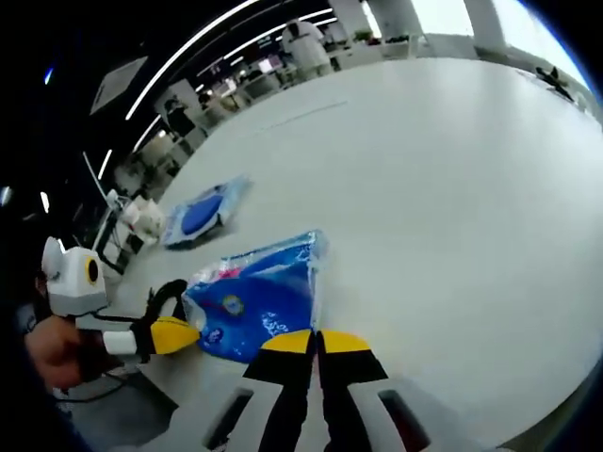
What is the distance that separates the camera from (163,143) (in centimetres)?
311.9

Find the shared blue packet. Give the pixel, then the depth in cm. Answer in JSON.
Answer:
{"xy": [259, 297], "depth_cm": 13.4}

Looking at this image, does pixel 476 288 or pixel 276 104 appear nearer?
pixel 476 288

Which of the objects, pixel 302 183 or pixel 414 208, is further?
pixel 302 183

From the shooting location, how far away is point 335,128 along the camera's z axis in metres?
0.302

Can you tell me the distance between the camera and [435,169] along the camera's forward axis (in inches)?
6.68

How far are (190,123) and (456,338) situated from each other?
3.505 m

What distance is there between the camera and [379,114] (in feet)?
0.923

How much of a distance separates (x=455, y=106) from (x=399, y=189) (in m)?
0.247

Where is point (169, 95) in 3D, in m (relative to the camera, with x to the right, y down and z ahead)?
(-3.058, -3.021, 2.680)

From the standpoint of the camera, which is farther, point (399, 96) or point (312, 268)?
point (399, 96)

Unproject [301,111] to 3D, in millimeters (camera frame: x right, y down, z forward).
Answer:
(-25, -319, 444)

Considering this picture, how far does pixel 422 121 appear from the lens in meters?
0.226

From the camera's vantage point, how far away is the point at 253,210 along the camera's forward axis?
25.2 cm

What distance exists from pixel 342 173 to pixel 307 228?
0.265 ft

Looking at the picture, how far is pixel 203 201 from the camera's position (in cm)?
32.5

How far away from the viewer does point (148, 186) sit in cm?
325.7

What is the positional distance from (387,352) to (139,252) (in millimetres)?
622
